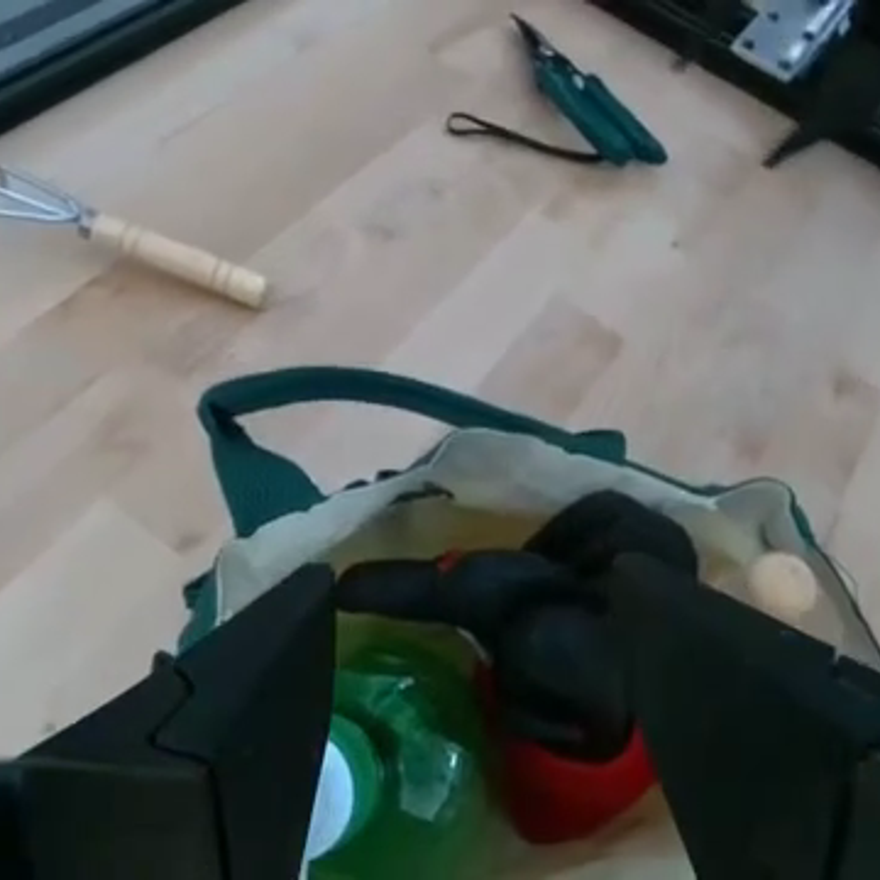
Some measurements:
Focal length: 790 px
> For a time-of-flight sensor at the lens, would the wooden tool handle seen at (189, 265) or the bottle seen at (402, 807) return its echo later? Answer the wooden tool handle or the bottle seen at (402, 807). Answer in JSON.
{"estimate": "the wooden tool handle"}
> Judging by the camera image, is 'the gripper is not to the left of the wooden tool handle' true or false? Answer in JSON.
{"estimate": "true"}
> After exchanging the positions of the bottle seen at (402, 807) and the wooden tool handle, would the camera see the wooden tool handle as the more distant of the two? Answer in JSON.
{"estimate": "no"}
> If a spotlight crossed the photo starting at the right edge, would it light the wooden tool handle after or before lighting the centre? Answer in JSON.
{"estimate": "after"}
